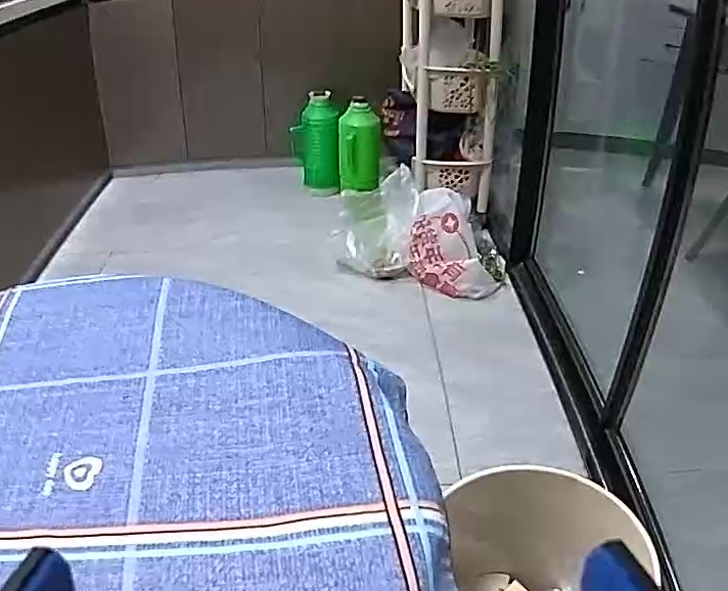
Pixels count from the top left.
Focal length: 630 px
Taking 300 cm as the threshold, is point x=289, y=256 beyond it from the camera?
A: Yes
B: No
B
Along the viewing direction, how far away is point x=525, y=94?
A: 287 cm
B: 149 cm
B
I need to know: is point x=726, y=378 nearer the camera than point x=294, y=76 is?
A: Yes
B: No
A
